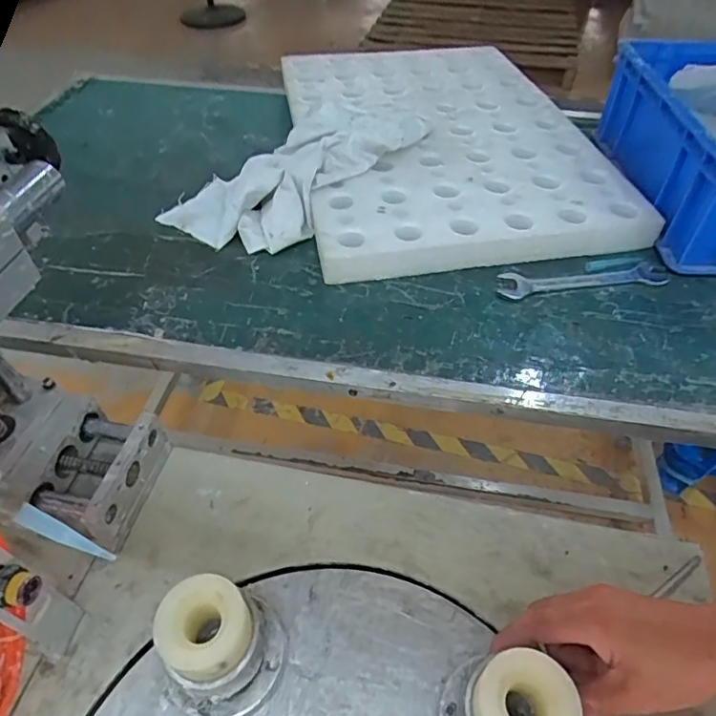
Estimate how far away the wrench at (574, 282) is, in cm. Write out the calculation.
Edge pixels: (497, 287), (667, 274)
Real size parallel to the image plane ≈ 17.8 cm
Size in pixels = √((667 − 497)² + (287 − 274)²) = 170 px
Focal length ≈ 540 px
Depth = focal length × real size ÷ size in pixels = 540 × 17.8 ÷ 170 = 56.5 cm
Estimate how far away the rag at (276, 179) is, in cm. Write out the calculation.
Edge pixels: (208, 246), (408, 112)
Real size parallel to the image plane ≈ 29.0 cm
Size in pixels = √((408 − 208)² + (246 − 112)²) = 241 px
Depth = focal length × real size ÷ size in pixels = 540 × 29.0 ÷ 241 = 65.0 cm
